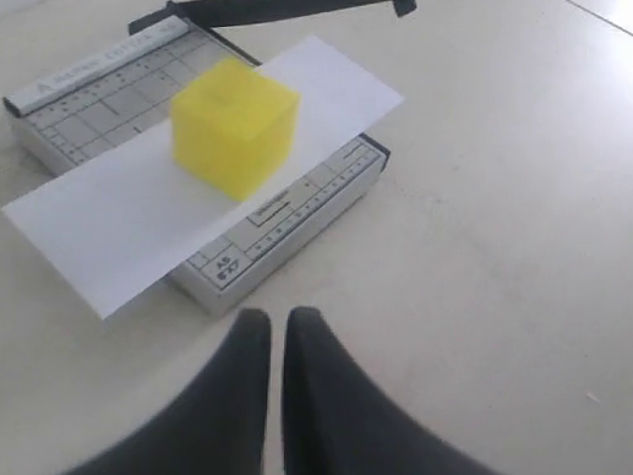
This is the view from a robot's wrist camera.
Guess how far the cube near column 235, row 125 is from the lens. A rough figure will do. Answer in a sentence.
The depth is 15 in.
Guess how far the paper near column 93, row 235 is from the lens. A rough figure will do. Answer in a sentence.
The depth is 15 in.
Guess how far the surface at column 372, row 339 is from the lens. A rough figure will do. Answer in a sentence.
The depth is 16 in.
Guess how far the surface at column 454, row 153 is from the lens. A rough figure will do. Answer in a sentence.
The depth is 21 in.
Guess how far the surface at column 621, row 38 is from the lens. A rough figure will do. Answer in a sentence.
The depth is 26 in.
